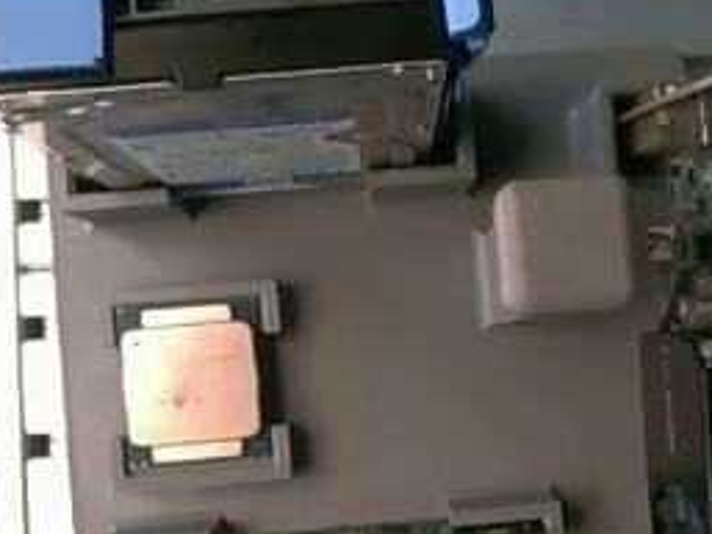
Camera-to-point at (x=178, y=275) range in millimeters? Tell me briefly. 368mm, roughly.
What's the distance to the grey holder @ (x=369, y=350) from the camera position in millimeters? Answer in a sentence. The grey holder @ (x=369, y=350) sits about 364mm away.
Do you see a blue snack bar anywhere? No
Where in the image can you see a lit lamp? No lit lamp in view, so I can't say.
